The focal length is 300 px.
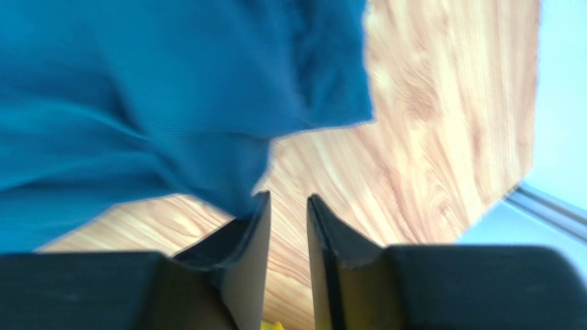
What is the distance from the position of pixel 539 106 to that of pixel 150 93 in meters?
0.399

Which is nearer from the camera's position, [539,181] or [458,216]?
[458,216]

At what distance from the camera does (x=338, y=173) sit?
0.243 metres

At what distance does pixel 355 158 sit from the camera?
0.800 ft

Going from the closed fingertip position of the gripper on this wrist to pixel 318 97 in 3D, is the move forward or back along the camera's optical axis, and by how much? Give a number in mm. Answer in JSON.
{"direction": "forward", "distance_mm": 41}

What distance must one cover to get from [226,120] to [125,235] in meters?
0.100

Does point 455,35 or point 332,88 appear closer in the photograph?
point 332,88

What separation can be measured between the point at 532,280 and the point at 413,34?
219 millimetres

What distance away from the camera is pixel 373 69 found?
211 mm

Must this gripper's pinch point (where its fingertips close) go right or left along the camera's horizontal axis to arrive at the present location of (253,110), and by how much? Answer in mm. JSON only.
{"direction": "left", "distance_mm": 20}

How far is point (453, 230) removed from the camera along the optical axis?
1.263 ft

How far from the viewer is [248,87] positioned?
16.3cm

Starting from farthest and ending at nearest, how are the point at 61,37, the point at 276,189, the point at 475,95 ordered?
the point at 475,95 > the point at 276,189 > the point at 61,37

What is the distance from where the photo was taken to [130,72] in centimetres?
13.8

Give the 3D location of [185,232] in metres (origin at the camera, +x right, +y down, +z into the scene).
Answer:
(-0.072, 0.047, 0.204)

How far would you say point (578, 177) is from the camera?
14.12 inches

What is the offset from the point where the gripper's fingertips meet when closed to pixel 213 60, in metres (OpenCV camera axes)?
(-0.038, -0.070, 0.001)

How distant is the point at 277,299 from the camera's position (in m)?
0.285

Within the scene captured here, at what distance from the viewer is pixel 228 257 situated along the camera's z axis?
71mm

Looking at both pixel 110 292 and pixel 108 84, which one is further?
pixel 108 84

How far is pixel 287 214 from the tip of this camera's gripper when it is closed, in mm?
93

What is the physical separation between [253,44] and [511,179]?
404mm

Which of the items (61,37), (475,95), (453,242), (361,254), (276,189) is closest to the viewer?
(361,254)

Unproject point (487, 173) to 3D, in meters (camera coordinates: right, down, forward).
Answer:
(0.239, 0.011, 0.354)

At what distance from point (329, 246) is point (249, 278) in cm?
2.5

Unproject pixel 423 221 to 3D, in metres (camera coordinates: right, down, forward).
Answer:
(0.155, 0.066, 0.340)

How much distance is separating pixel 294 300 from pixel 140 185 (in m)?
0.203
